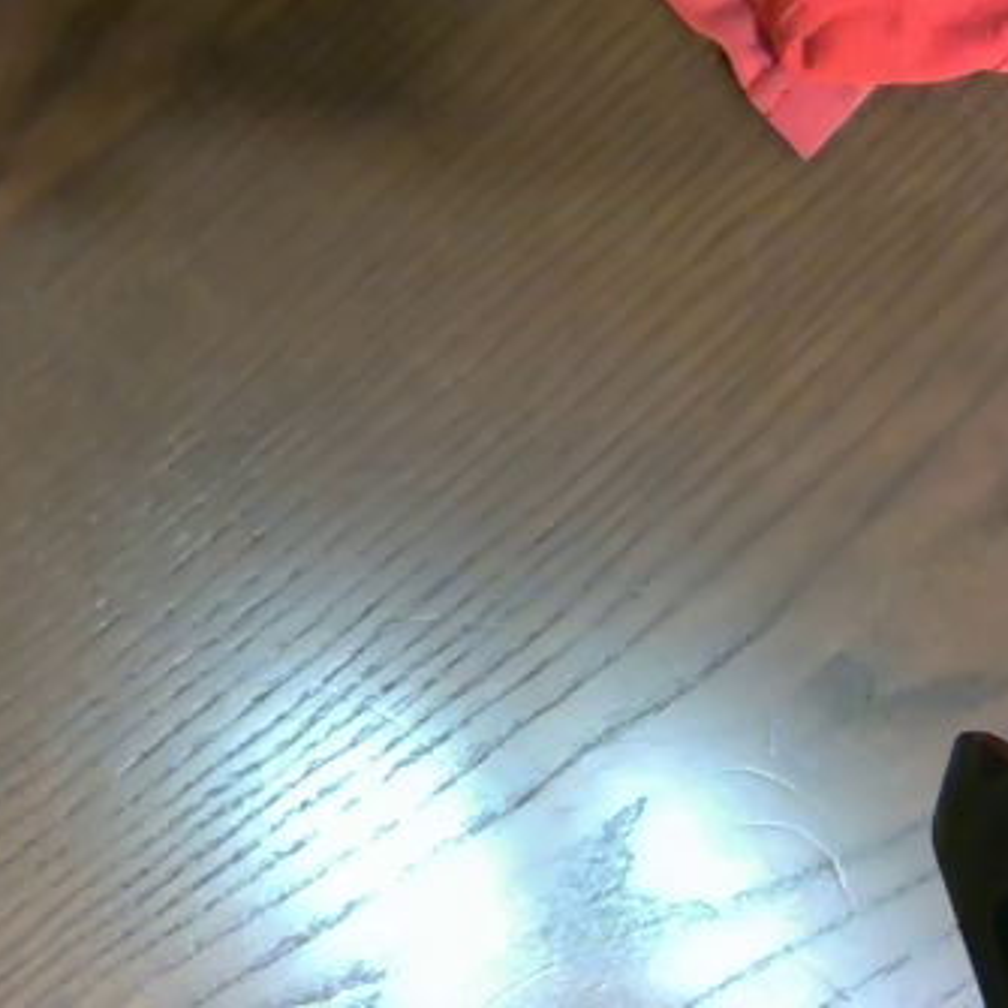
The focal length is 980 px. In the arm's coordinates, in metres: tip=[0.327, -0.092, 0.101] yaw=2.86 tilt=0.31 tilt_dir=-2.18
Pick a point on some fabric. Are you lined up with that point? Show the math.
Fabric: pixel (850, 10)
Spot straight below the gripper: (396, 555)
Offset right in the picture ≈ 0.085 m
Offset up in the picture ≈ 0.109 m
Picture right, in the arm's axes = (cos(yaw), sin(yaw)) = (cos(2.86), sin(2.86)) = (-0.961, 0.278)
Picture up, in the arm's axes = (-sin(yaw), cos(yaw)) = (-0.278, -0.961)
Move = offset right · picture right + offset up · picture up = 0.085 · (-0.961, 0.278) + 0.109 · (-0.278, -0.961) = (-0.112, -0.081) m
Goal = tip + move = (0.327, -0.092) + (-0.112, -0.081) = (0.215, -0.173) m
Distance to move = √((-0.112)² + (-0.081)²) = 0.138 m
Lined up (within 0.02 m)? 0.138 ≥ 0.02, so no
